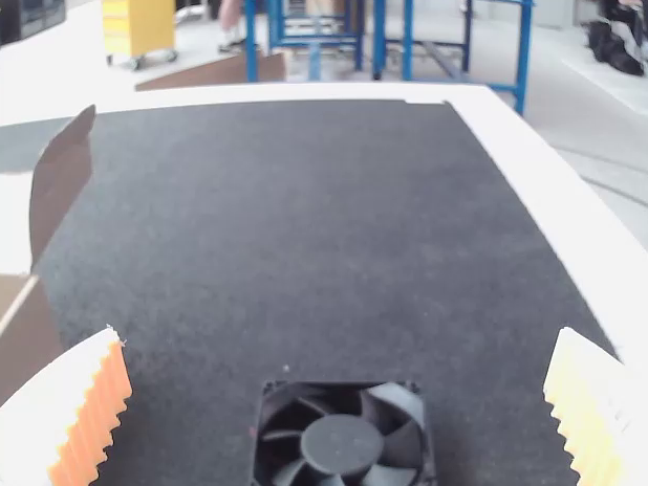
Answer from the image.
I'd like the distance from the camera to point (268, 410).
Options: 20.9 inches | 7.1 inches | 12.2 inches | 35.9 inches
12.2 inches
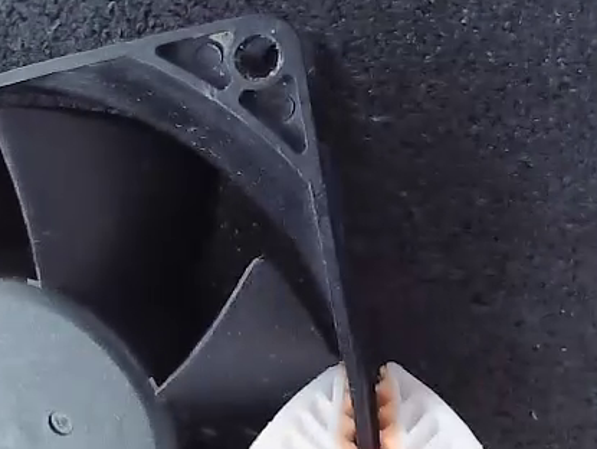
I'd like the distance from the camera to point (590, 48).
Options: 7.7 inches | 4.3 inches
4.3 inches
